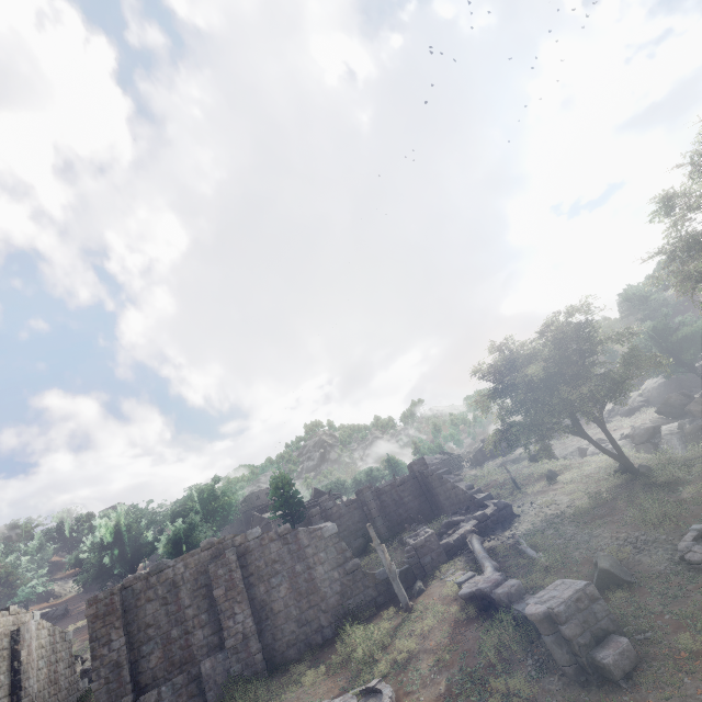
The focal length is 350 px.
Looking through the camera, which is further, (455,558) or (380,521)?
(380,521)

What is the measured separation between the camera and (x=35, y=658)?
18.2 metres

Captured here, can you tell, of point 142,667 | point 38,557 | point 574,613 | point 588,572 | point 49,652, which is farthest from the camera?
point 38,557

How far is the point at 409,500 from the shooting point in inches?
1096

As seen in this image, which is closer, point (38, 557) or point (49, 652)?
point (49, 652)

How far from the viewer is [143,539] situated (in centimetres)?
4869

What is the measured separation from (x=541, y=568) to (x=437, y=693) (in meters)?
5.60

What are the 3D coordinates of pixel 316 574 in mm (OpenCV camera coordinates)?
(-1666, 10761, 16922)

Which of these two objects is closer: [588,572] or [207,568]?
[588,572]

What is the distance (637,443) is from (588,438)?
36491mm

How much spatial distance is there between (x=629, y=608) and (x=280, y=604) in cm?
1355

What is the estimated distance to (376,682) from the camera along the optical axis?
35.9 feet

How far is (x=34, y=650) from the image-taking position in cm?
1833

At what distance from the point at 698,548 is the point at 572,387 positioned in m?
8.70

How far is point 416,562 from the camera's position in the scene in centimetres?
1742

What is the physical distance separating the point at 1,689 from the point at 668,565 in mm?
27765

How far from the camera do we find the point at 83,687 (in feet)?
72.1

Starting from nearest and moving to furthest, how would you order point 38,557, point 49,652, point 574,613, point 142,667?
point 574,613 < point 142,667 < point 49,652 < point 38,557

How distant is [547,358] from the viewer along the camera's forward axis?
18.2 meters

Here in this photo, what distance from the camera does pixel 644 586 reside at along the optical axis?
10070 mm

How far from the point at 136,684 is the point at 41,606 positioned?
76.6 meters

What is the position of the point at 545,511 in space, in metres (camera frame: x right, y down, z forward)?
(10.12, 8.36, 18.25)

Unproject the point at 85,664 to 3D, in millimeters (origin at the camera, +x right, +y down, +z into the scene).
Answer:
(-20106, 23671, 26531)
